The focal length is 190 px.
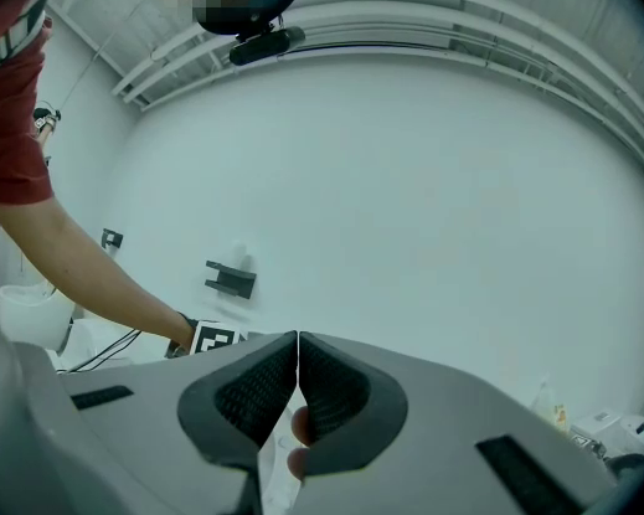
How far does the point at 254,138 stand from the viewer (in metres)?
0.771

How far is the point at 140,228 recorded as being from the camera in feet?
2.622

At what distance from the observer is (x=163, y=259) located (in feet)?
2.374

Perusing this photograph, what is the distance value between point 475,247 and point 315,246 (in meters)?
0.540

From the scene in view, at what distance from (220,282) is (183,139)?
1055 millimetres

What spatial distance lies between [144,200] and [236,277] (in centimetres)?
94.5

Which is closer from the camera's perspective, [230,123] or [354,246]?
[354,246]

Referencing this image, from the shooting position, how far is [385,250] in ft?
1.921

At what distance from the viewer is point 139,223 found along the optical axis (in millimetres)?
811

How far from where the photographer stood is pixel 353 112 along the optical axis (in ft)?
2.341

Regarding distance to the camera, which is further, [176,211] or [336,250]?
[176,211]

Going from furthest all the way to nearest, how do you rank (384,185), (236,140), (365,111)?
(236,140), (365,111), (384,185)

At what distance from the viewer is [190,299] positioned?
0.660m

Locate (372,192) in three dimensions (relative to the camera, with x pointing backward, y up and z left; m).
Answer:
(-0.627, 0.223, -0.181)

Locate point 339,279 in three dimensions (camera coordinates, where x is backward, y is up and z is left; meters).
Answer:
(-0.590, -0.070, -0.055)

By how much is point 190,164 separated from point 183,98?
1.058m

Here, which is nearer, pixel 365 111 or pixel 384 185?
pixel 384 185

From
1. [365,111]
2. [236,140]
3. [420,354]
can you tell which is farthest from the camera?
[236,140]

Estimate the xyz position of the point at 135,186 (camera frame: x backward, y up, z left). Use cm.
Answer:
(-90.1, 48.6, 132.2)

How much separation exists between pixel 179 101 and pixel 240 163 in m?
1.355

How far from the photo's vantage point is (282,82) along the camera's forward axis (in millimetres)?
845

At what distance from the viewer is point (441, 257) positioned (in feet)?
1.814

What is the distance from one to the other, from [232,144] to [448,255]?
3.474 ft
